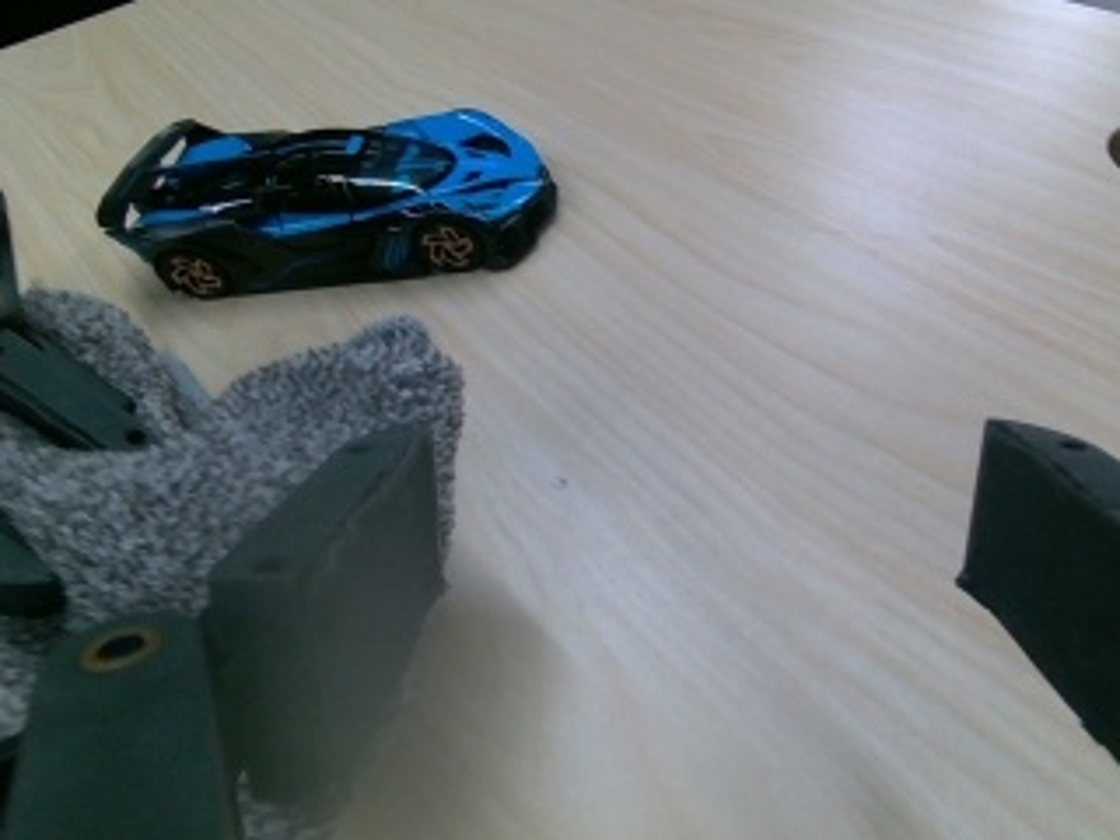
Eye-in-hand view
> If you measured straight from the car at (257, 211) to the fuzzy grey cloth at (127, 516) with a ruler, what would you get?
Roughly 17.0 centimeters in a straight line.
> Edge to edge, how wide is the car at (257, 211)?
The car at (257, 211): about 5.5 centimeters.
> Quick question, how long is the car at (257, 211)?
About 15.3 centimeters.
> I want to know how far the fuzzy grey cloth at (127, 516) is from the camera.
It's about 11.3 centimeters away.
> Can you tell how far the car at (257, 211) is from the camera?
It's 25.1 centimeters away.
